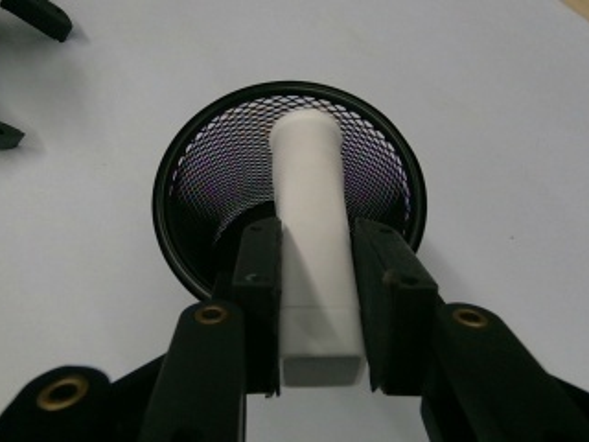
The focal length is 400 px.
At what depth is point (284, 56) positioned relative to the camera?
0.935ft

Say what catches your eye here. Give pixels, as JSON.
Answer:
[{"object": "black wire-mesh cup", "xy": [230, 168]}]

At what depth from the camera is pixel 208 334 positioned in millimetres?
66

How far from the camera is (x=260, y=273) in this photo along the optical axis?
7.8 cm

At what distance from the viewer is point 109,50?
11.13 inches

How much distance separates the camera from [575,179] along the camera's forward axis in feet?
0.833

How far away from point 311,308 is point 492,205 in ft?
0.635

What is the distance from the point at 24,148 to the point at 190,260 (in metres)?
0.193

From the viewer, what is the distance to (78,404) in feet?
0.180

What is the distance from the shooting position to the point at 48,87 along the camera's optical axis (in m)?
0.269

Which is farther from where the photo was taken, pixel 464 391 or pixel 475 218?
pixel 475 218

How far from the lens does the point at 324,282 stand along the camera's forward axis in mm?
95

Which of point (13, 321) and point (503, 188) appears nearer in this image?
point (13, 321)

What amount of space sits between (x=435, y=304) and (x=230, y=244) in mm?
163

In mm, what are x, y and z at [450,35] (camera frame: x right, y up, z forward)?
(114, 136, 298)

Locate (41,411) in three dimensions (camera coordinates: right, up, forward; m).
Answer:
(-0.035, -0.026, 0.053)

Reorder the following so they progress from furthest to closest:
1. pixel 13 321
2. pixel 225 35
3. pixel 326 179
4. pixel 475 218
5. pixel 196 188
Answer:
1. pixel 225 35
2. pixel 475 218
3. pixel 13 321
4. pixel 196 188
5. pixel 326 179

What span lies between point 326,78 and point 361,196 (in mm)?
137
